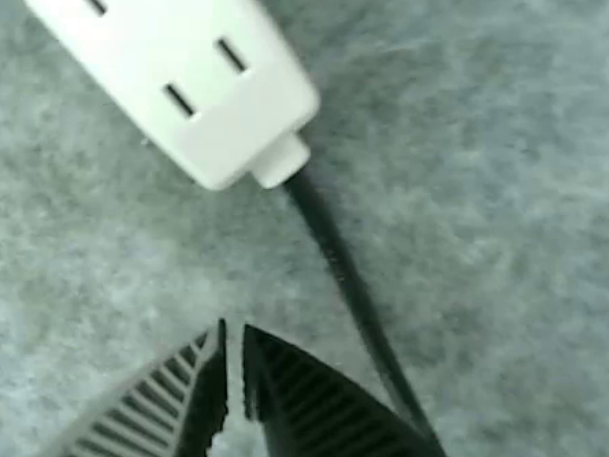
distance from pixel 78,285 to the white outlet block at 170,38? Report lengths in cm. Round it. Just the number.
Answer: 5
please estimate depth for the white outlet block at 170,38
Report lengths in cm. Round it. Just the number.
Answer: 10
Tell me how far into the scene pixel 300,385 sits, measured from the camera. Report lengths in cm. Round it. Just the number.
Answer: 10
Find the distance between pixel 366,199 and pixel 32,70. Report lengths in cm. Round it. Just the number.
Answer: 7
